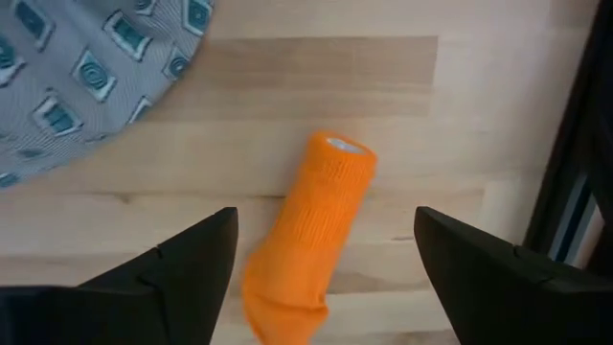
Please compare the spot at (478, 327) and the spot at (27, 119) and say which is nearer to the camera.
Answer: spot at (478, 327)
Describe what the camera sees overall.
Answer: A bright orange, elongated object lies on a light wooden surface, between two dark gripper fingers at the bottom of the view. A grey item with a teal pattern, which looks like fabric, is in the upper left. Something black runs along the right edge.
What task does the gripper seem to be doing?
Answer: Probably reaching to pick up the orange object
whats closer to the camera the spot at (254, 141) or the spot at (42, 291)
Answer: spot at (42, 291)
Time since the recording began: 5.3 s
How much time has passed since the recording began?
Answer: 5.3 seconds
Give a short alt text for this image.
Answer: A robot gripper's view of an orange object on a wooden tabletop beside a teal-patterned item.
